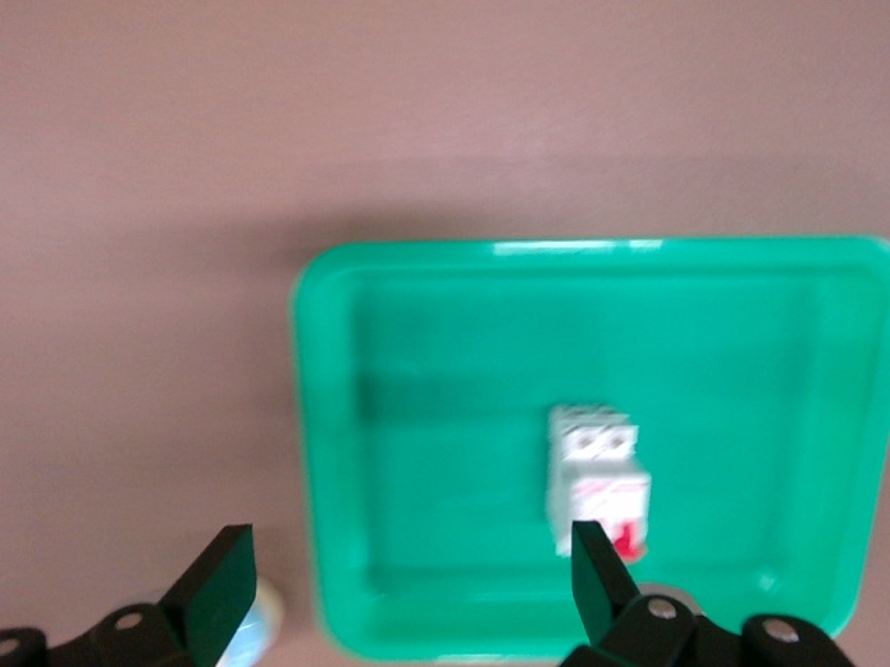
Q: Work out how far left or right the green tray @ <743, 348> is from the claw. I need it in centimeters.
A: right by 18.8 cm
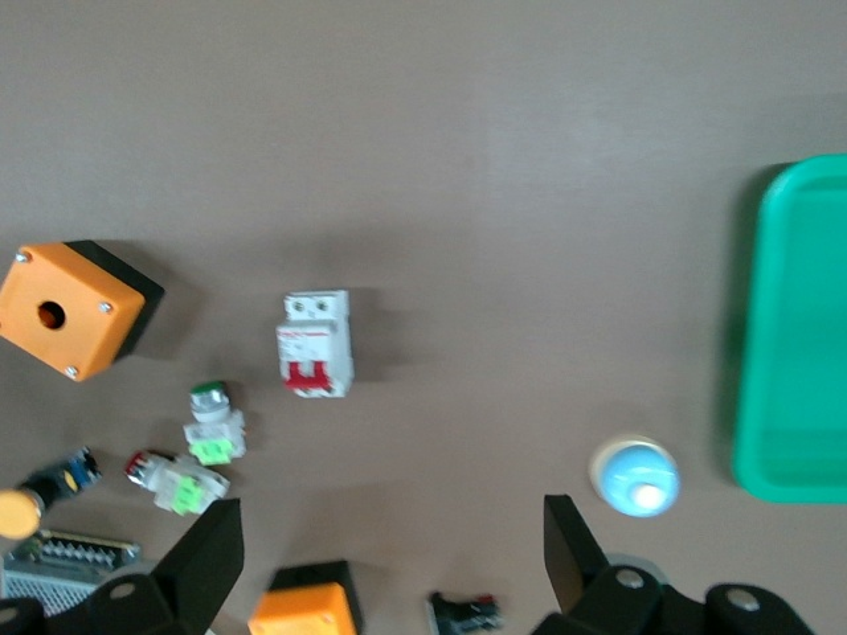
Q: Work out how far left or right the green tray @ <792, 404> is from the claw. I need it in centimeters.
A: right by 30.8 cm
